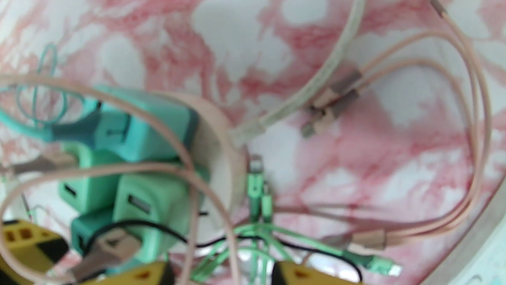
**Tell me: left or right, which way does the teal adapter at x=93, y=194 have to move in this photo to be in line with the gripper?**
Right

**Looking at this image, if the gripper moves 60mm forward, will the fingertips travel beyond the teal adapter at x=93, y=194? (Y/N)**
Y

